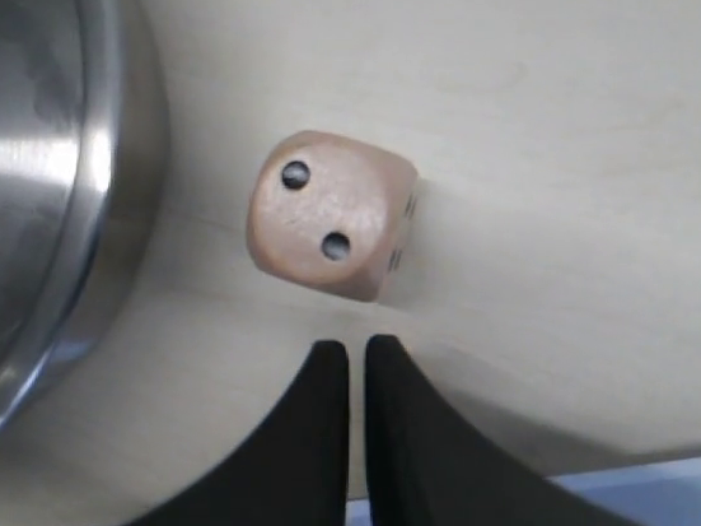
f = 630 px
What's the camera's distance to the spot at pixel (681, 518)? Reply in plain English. The depth is 0.134 m.
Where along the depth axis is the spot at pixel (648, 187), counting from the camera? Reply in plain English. 0.138 m, roughly.
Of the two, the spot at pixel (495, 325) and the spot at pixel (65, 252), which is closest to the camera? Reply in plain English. The spot at pixel (65, 252) is nearer the lens.
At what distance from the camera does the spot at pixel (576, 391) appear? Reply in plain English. The camera is 0.139 m from the spot at pixel (576, 391).
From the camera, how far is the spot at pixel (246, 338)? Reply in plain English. Somewhere near 0.152 m.
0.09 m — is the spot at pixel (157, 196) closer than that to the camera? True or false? False
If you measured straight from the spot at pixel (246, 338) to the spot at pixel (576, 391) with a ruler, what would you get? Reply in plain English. About 0.076 m, straight-line.
